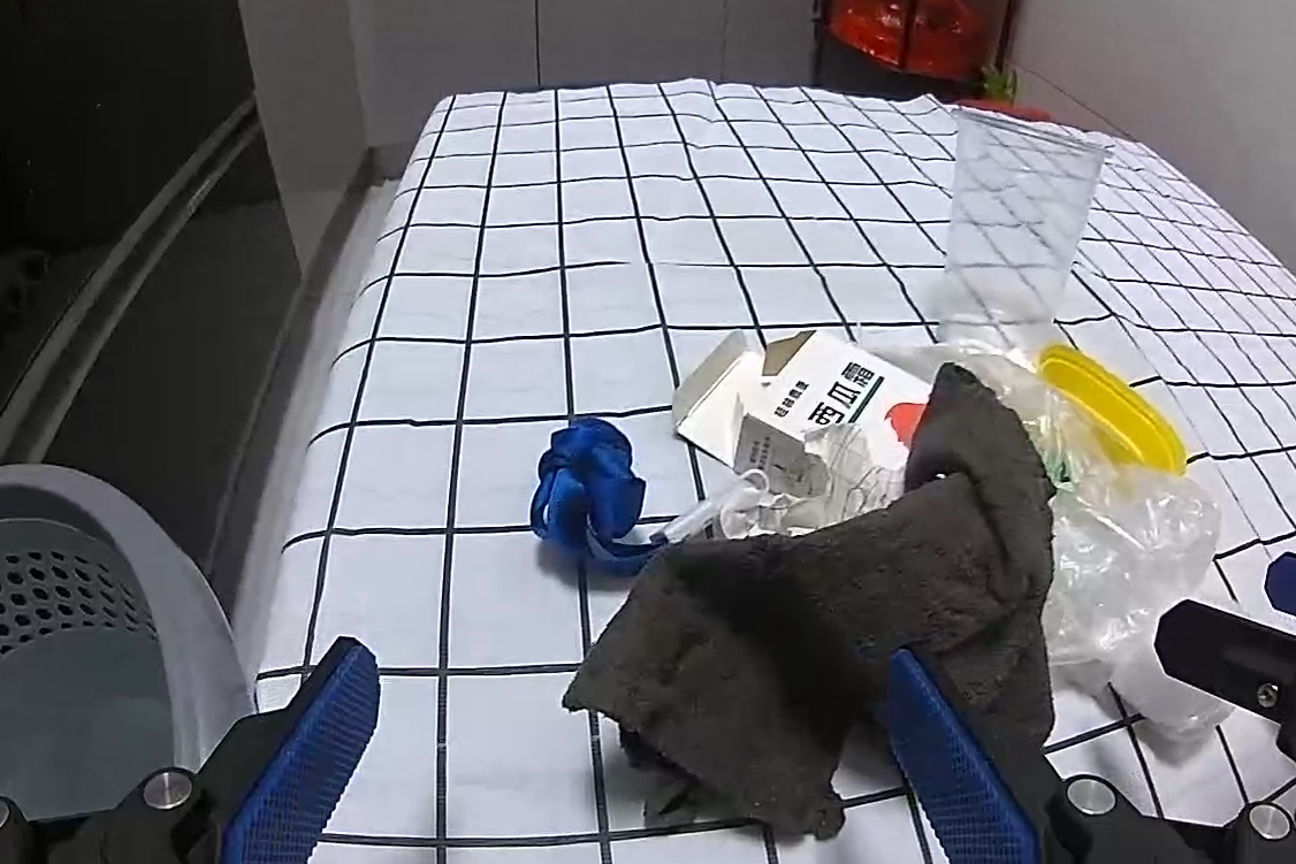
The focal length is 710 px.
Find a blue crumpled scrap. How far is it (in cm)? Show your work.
Position in the image: (587, 479)
Edges: (560, 429), (613, 576)
Apparent size = √((613 - 560)² + (576 - 429)²) = 156 px
Real size ≈ 4.5 cm
Depth = focal length · real size / apparent size = 710 · 4.5 / 156 = 20.5 cm
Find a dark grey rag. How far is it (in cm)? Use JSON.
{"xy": [814, 620], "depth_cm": 13.4}
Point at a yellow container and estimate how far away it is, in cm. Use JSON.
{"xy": [1113, 406], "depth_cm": 24.5}
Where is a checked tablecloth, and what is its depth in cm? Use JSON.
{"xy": [515, 239], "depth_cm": 32.7}
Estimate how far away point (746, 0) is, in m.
1.108
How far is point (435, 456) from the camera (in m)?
0.230
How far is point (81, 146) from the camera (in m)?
0.377
